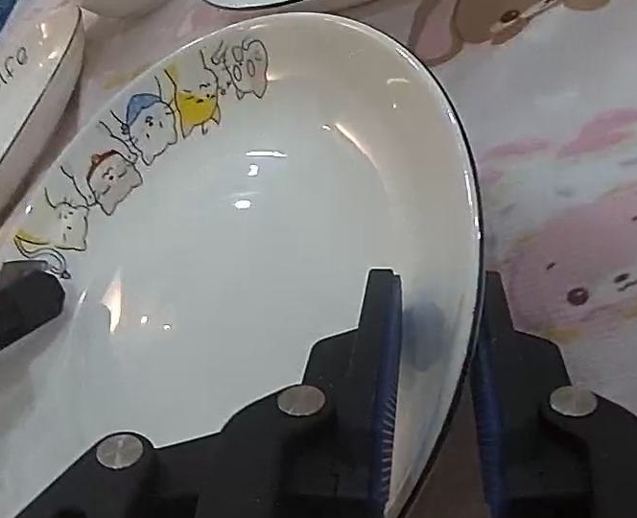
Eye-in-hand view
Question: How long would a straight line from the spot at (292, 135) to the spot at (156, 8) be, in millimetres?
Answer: 210

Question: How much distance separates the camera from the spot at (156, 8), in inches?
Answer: 13.1

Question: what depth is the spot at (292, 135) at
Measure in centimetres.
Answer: 18.3

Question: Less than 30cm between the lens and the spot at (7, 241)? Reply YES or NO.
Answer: YES

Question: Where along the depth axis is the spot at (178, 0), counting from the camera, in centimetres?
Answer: 32.0

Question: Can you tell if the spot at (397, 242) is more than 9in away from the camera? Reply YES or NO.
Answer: NO

